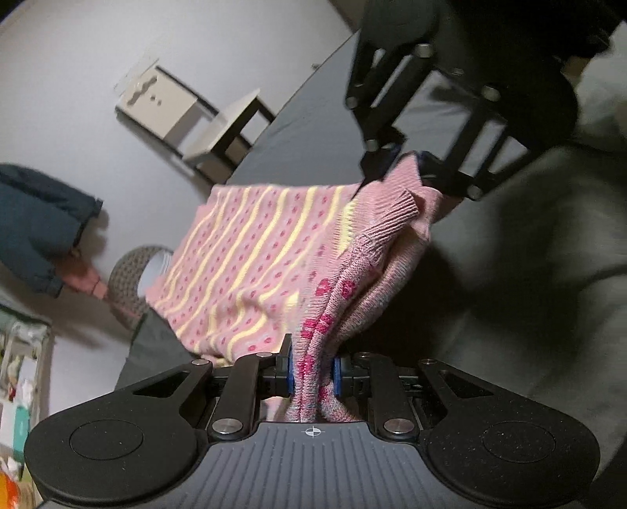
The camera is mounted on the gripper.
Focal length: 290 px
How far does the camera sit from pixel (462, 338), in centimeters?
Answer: 21.0 centimeters.
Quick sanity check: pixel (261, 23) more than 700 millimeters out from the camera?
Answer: Yes.
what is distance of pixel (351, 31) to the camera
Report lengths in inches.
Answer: 79.4 inches.
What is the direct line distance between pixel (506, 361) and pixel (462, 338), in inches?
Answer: 1.7 inches.
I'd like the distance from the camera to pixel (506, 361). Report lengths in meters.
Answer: 0.180 meters.
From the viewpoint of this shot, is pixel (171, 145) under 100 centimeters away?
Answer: No.
